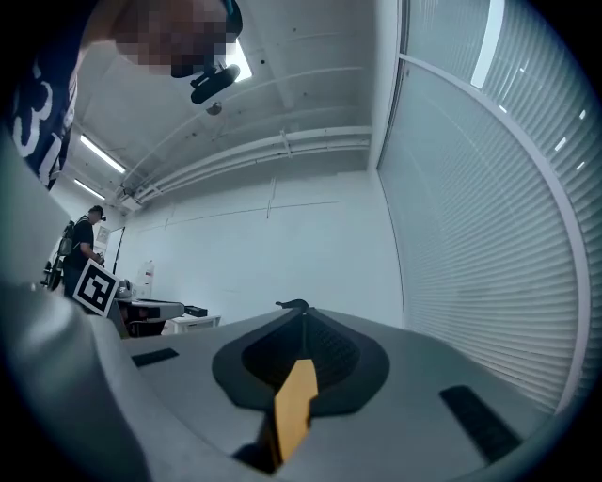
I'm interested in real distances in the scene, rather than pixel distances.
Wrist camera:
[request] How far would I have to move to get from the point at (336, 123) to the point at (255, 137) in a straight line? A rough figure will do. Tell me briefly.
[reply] They're about 1.3 meters apart.
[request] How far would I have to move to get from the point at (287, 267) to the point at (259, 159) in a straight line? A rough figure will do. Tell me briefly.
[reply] They're about 1.4 meters apart.
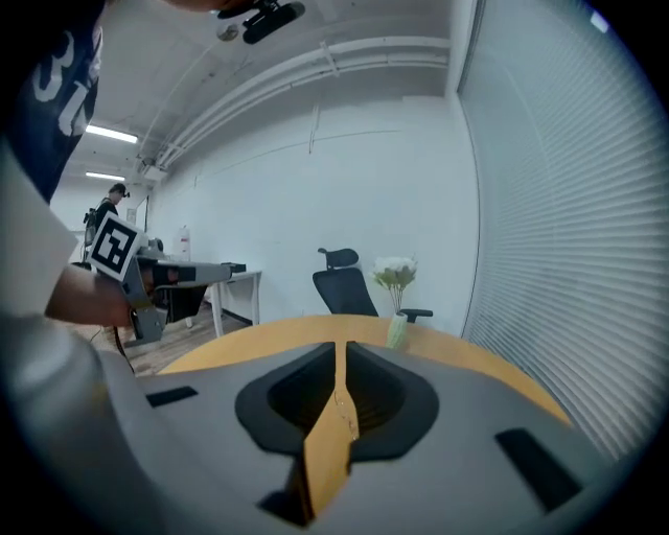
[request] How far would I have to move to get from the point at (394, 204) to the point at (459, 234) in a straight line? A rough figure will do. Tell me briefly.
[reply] They're about 0.5 meters apart.
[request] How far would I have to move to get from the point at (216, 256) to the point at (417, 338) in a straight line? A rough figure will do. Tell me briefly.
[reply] They're about 2.5 meters apart.
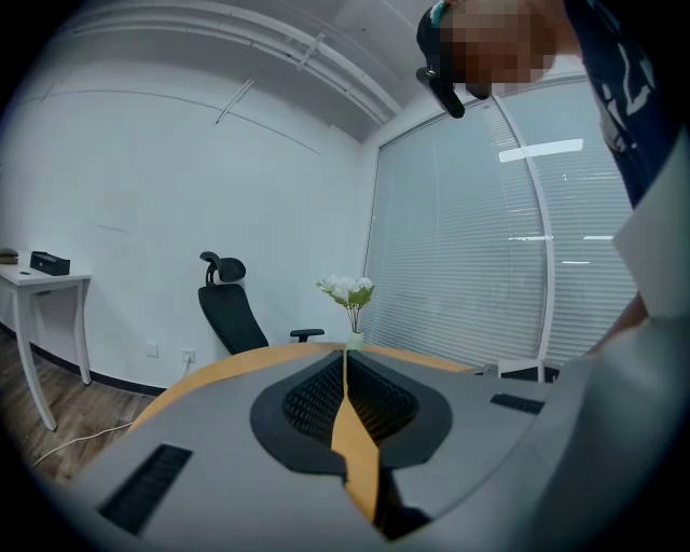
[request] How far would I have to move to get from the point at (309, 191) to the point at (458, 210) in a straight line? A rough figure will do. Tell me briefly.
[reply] They're about 1.1 meters apart.
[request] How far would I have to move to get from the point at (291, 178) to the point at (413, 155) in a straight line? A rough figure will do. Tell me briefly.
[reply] They're about 1.0 meters apart.
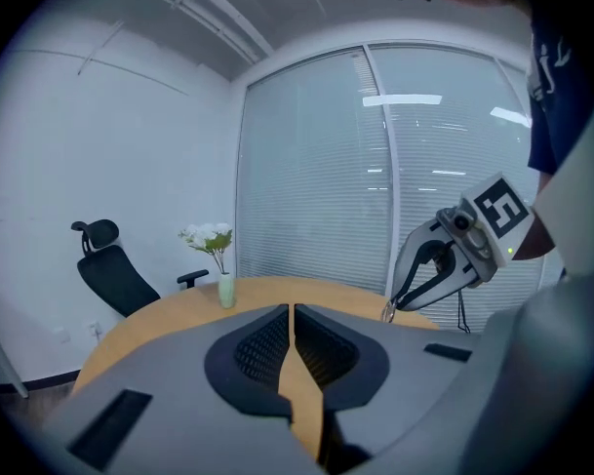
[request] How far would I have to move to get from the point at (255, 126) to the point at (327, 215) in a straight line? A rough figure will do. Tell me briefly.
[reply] They're about 0.9 meters apart.
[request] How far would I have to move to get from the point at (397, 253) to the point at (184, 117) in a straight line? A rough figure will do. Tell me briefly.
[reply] They're about 1.7 meters apart.
